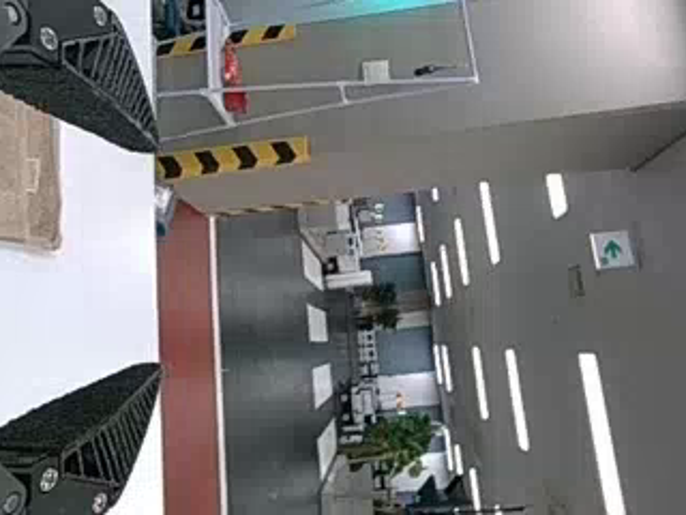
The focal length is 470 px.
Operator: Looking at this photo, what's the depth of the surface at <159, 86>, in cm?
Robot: around 230.8 cm
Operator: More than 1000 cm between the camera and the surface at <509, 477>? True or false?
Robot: false
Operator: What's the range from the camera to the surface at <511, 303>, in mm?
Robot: around 5917 mm
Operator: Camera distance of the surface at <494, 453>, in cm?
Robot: around 790.2 cm
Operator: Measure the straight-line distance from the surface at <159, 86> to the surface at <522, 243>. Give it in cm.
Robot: around 420.6 cm
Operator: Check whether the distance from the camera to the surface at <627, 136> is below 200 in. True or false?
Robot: true
